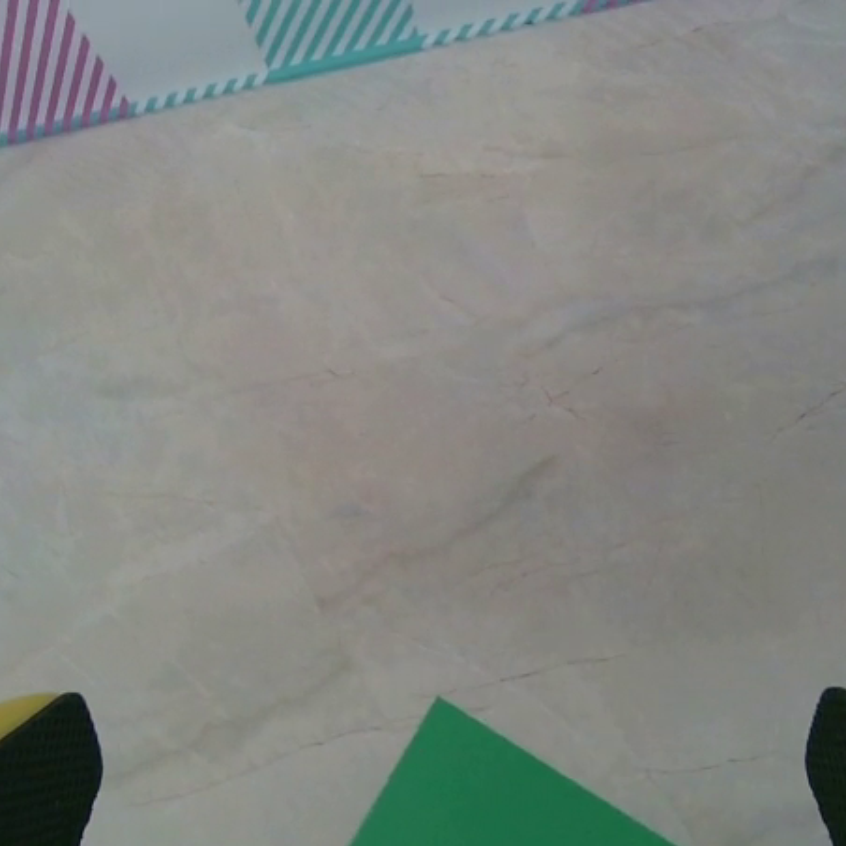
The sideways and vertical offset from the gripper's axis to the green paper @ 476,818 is 0.8 cm to the right and 11.3 cm down.
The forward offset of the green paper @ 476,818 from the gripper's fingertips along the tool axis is 7.3 cm.
